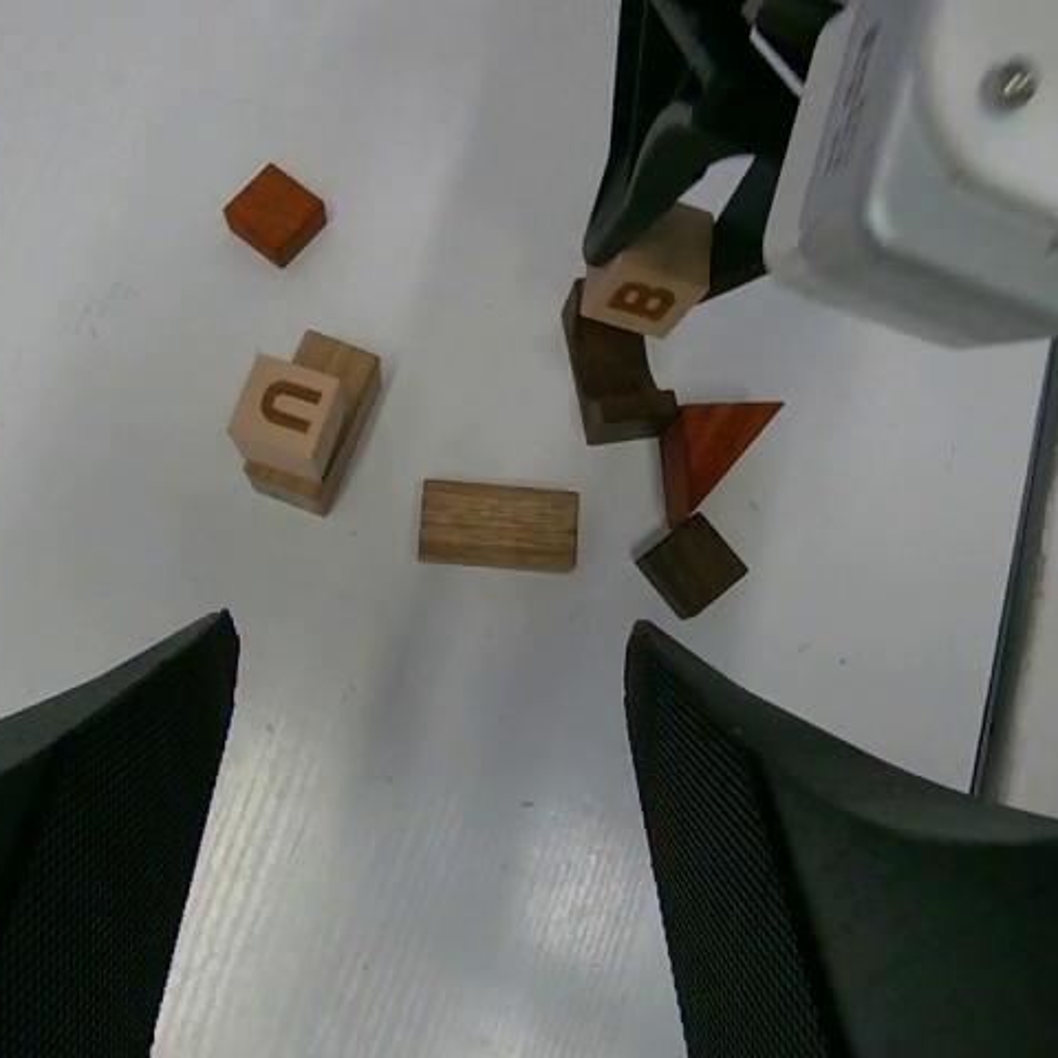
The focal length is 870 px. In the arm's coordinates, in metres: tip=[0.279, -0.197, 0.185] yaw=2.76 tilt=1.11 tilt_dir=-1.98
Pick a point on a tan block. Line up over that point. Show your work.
Tan block: at (646, 287)
Going straight down, the gripper lands at: (421, 691)
Offset right in the picture ≈ 0.064 m
Offset up in the picture ≈ 0.113 m
Picture right, in the arm's axes = (cos(yaw), sin(yaw)) = (cos(2.76), sin(2.76)) = (-0.928, 0.372)
Picture up, in the arm's axes = (-sin(yaw), cos(yaw)) = (-0.372, -0.928)
Move = offset right × picture right + offset up × picture up = 0.064 × (-0.928, 0.372) + 0.113 × (-0.372, -0.928) = (-0.101, -0.081) m
New position = tip + move = (0.279, -0.197) + (-0.101, -0.081) = (0.178, -0.278) m
Distance to move = √((-0.101)² + (-0.081)²) = 0.129 m
Lined up to begin with (within 0.02 m)? 0.129 ≥ 0.02, so no
